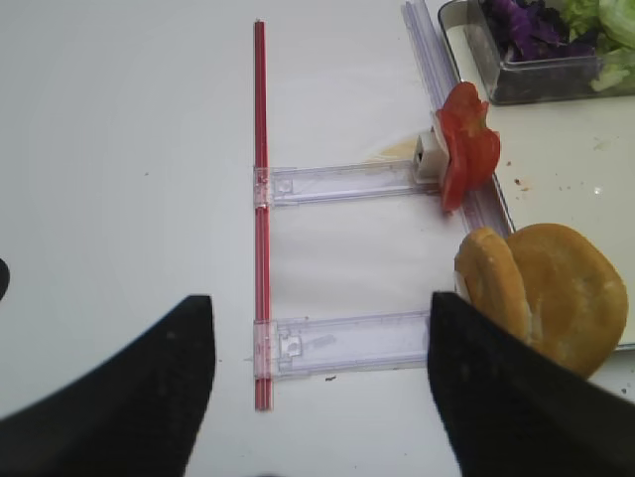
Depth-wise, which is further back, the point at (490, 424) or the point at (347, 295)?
The point at (347, 295)

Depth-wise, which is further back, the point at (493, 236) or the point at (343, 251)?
The point at (343, 251)

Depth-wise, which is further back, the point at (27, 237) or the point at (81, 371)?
The point at (27, 237)

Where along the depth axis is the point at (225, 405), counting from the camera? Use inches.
12.3 inches

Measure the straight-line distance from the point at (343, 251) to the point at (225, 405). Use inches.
5.3 inches

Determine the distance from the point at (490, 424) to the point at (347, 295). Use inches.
10.5 inches

